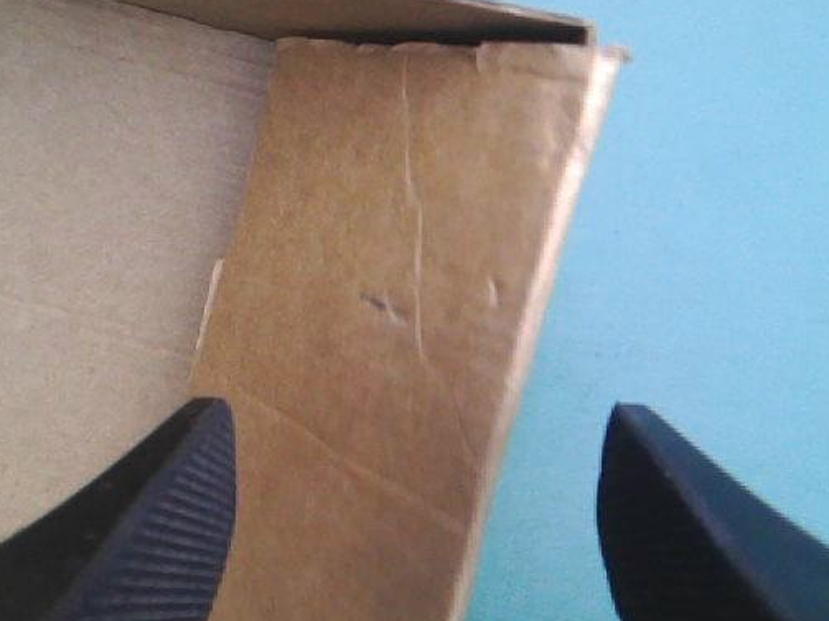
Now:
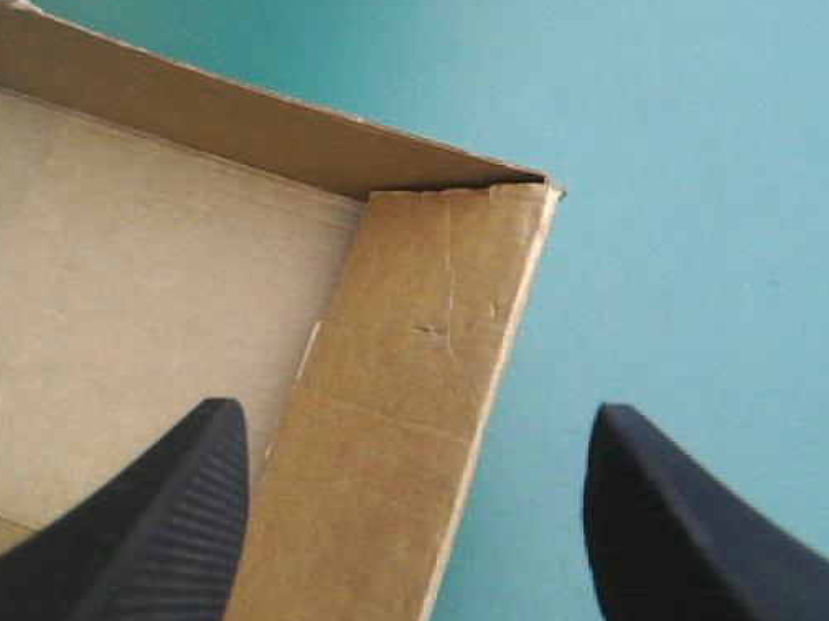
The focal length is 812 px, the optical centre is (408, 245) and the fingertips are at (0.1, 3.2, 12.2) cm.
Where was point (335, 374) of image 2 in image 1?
[248, 354]
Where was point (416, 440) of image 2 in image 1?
[375, 501]
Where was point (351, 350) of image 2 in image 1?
[268, 317]
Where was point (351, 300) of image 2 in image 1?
[263, 231]
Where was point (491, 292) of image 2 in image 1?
[489, 256]
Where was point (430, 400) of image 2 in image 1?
[393, 434]
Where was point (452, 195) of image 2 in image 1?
[411, 54]
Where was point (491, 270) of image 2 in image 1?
[488, 214]
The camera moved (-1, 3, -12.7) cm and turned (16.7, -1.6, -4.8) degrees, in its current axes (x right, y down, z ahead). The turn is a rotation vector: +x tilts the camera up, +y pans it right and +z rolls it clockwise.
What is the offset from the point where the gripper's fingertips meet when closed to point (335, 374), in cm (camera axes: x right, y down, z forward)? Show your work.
Same point in image 1: (248, 354)
Lens distortion: small
With the camera's turn undone = (248, 354) rotated by (-16.7, 1.6, 4.8) degrees = (239, 596)
Parallax in y = 596 - 374 = 222 px
Pixels from centre = 596 - 245 = 351 px
Depth = (focal length · move down - pixels from centre · move ahead) / parallax = (812 · 3 - 351 · (-12.7)) / 222 = (2436 - (-4457.7)) / 222 = 6893.7 / 222 = 31.1 cm
Right of the camera = (x - centre x) · depth / focal length = (335 - 408) · 31.1 / 812 = -2.8 cm
Down from the camera = (y - centre y) · depth / focal length = (374 - 245) · 31.1 / 812 = 4.9 cm
Offset = (right, down, depth) - fingertips = (-2.8, 4.9, 31.1) - (0.1, 3.2, 12.2) = (-2.9, 1.7, 18.9) cm
Would the fingertips close on that exact spot? no
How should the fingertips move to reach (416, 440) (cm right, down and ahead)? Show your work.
Same point in image 1: (375, 501)
Lens distortion: small
With the camera's turn undone = (375, 501) rotated by (-16.7, 1.6, 4.8) degrees = (359, 792)
Parallax in y = 792 - 440 = 352 px
Pixels from centre = 792 - 245 = 547 px
Depth = (focal length · move down - pixels from centre · move ahead) / parallax = (812 · 3 - 547 · (-12.7)) / 352 = (2436 - (-6946.9)) / 352 = 9382.9 / 352 = 26.7 cm
Right of the camera = (x - centre x) · depth / focal length = (416 - 408) · 26.7 / 812 = 0.3 cm
Down from the camera = (y - centre y) · depth / focal length = (440 - 245) · 26.7 / 812 = 6.4 cm
Offset = (right, down, depth) - fingertips = (0.3, 6.4, 26.7) - (0.1, 3.2, 12.2) = (0.2, 3.2, 14.5) cm
Would the fingertips close on that exact spot? no
